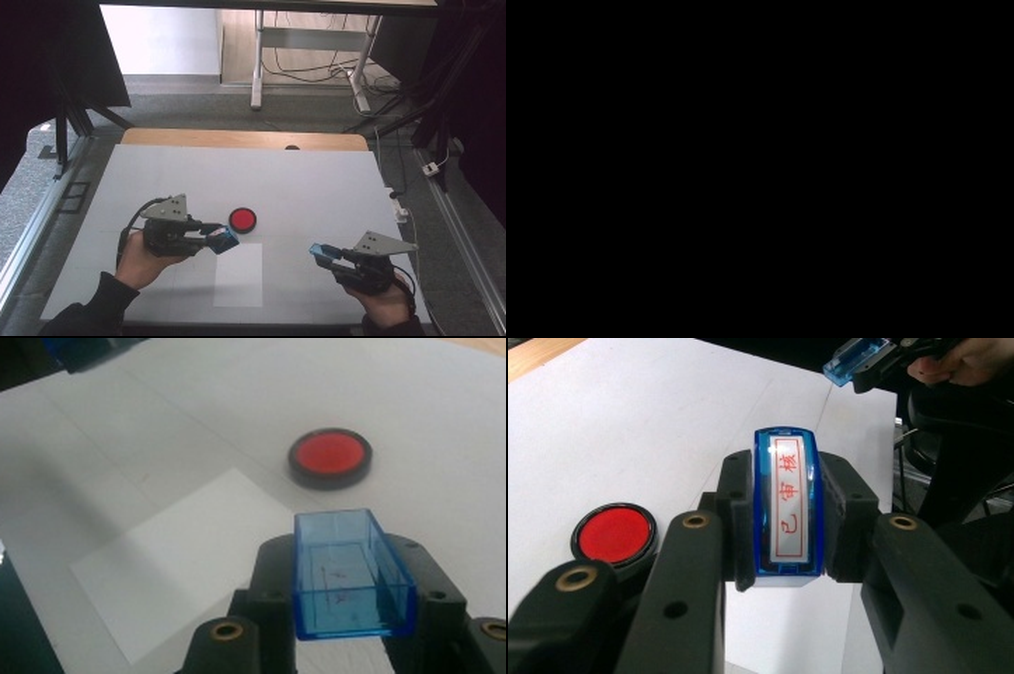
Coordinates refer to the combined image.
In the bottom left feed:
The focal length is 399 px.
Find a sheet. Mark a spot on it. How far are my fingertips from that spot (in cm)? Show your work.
Where the fingertips would meet: at (334, 568), depth ≈ 11.2 cm
Sheet: at (181, 557), depth ≈ 28.1 cm
Forward = object depth - fingertip depth = 28.1 - 11.2 = 16.9 cm
Right of the fingertips ≈ -9.4 cm
Down from the fingertips ≈ 0.2 cm
Distance = √(forward² + right² + down²) = √(16.9² + (-9.4)² + 0.2²) = 19.3 cm
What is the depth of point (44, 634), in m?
0.27
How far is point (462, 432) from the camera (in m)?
0.35
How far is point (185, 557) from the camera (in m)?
0.28
